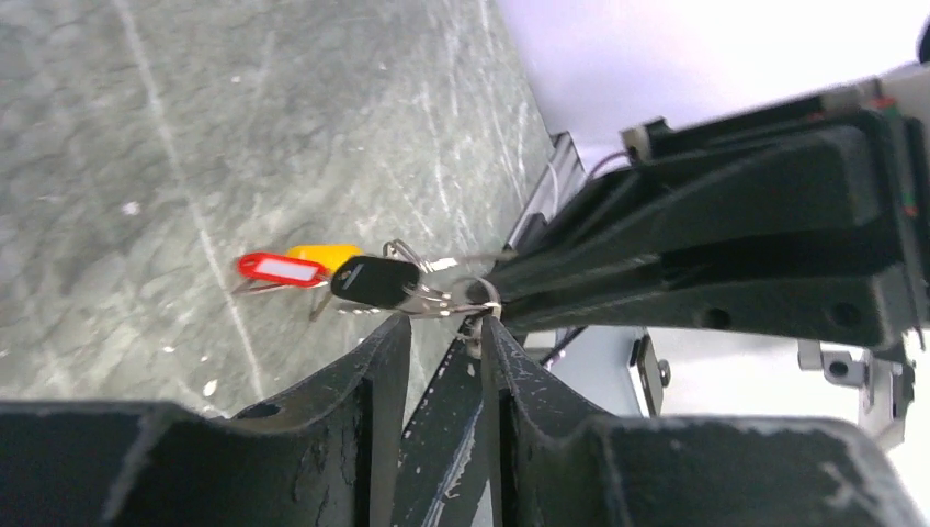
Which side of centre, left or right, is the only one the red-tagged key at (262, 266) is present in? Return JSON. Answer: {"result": "left"}
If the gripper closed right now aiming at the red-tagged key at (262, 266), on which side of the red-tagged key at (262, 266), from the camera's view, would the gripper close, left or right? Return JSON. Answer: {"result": "right"}
